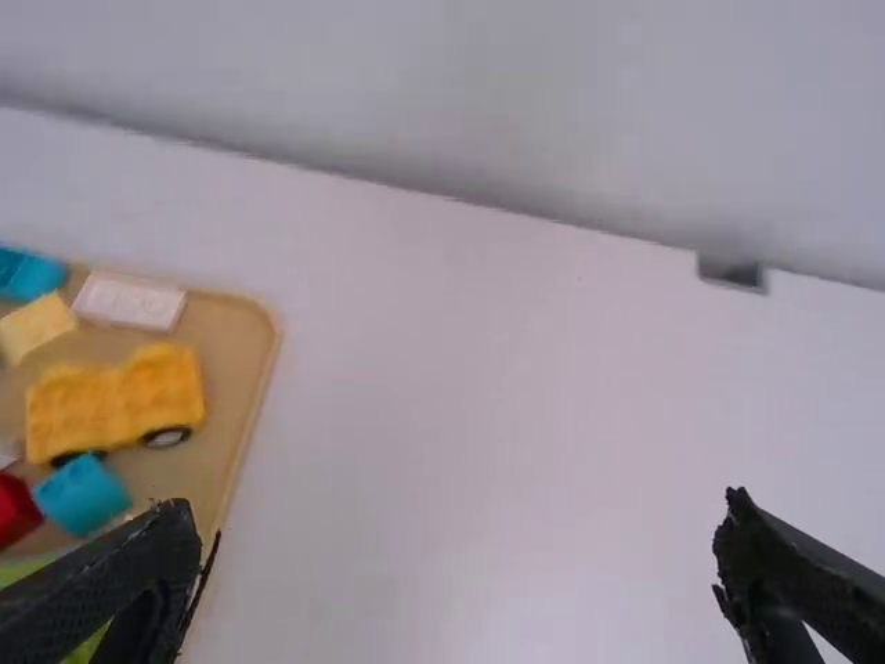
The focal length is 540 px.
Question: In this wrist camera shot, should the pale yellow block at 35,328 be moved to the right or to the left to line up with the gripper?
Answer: right

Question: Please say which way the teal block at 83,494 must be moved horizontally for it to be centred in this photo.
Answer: right

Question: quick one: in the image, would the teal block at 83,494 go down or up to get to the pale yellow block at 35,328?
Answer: up

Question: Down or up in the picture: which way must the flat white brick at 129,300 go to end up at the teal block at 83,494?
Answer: down

